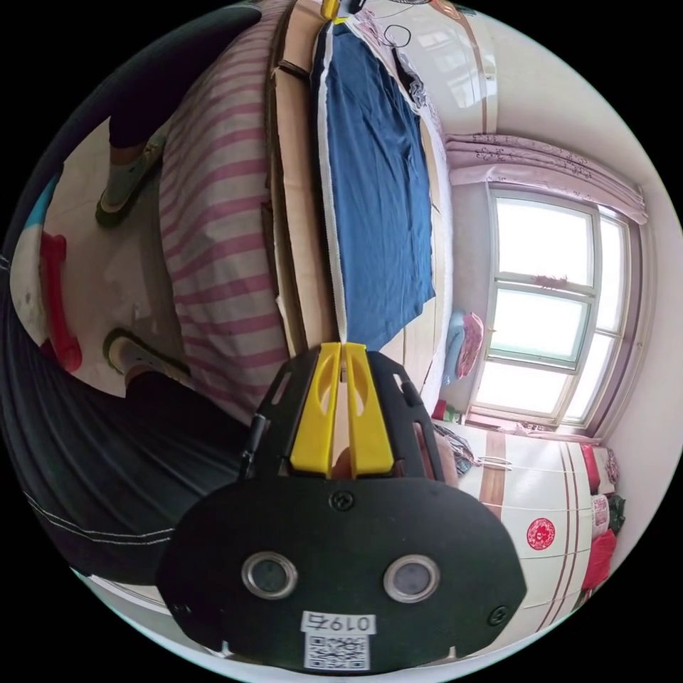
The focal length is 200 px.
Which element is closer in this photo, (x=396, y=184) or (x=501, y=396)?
(x=396, y=184)

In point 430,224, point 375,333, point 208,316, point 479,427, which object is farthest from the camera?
point 479,427

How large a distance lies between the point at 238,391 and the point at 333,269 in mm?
219

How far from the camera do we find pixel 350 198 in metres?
0.22

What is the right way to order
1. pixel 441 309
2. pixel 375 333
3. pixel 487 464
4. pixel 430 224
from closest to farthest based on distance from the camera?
pixel 375 333 → pixel 430 224 → pixel 441 309 → pixel 487 464

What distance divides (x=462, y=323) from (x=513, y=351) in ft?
4.61

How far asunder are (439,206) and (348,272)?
3.679ft

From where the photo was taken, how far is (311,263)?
0.20 meters

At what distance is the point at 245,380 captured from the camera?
0.807ft

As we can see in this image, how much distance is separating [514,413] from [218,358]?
4.05 meters

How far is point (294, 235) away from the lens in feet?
0.56

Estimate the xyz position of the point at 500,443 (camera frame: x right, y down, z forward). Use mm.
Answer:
(2314, 1390, 2149)

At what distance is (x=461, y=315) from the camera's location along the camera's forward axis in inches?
82.99

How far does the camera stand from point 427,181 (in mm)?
578

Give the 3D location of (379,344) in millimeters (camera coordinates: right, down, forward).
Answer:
(68, -6, 353)

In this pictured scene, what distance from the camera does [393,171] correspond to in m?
0.32

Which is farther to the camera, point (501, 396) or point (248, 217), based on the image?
point (501, 396)

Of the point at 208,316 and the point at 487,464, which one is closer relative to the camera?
the point at 208,316

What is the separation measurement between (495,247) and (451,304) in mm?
991

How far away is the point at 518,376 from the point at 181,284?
152.52 inches

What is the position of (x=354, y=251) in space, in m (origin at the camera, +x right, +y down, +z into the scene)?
(0.018, -0.129, 0.250)

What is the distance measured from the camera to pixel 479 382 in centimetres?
268.9

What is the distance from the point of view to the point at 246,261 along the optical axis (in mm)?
183
